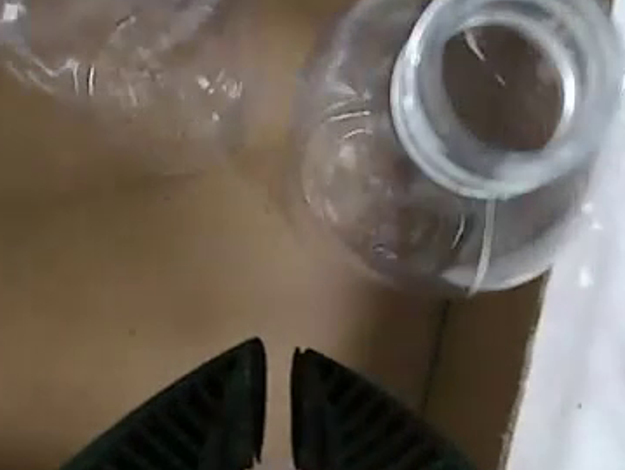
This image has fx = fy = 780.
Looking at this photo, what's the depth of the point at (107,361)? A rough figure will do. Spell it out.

Eighteen centimetres.

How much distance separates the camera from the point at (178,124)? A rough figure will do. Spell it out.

Nineteen centimetres.

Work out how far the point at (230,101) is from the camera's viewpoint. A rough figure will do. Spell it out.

Nineteen centimetres.

